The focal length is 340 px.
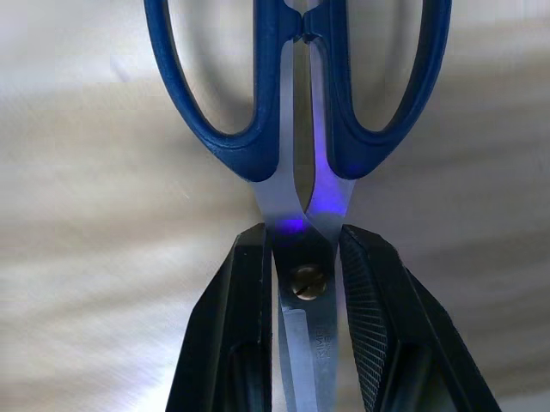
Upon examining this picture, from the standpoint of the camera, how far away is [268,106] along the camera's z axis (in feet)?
0.261

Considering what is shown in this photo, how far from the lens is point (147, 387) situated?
0.408 ft

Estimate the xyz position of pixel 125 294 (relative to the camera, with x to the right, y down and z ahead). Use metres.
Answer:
(-0.053, 0.030, 0.122)

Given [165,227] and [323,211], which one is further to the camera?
[165,227]

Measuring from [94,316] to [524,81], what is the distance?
0.597ft

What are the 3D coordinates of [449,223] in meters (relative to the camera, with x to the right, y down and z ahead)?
(0.065, 0.005, 0.123)

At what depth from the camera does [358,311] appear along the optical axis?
0.080 metres

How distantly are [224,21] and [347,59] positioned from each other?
0.058 metres

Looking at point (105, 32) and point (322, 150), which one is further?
point (105, 32)

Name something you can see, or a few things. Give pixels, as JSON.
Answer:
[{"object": "dark-handled scissors", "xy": [296, 103]}]

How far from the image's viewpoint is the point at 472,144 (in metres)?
0.123

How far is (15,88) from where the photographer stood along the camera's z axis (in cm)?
11.6

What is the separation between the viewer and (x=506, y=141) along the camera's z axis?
0.409 feet

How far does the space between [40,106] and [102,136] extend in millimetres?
23

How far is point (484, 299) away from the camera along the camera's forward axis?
5.01 inches

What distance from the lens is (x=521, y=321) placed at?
0.129 meters

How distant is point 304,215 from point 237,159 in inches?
0.92
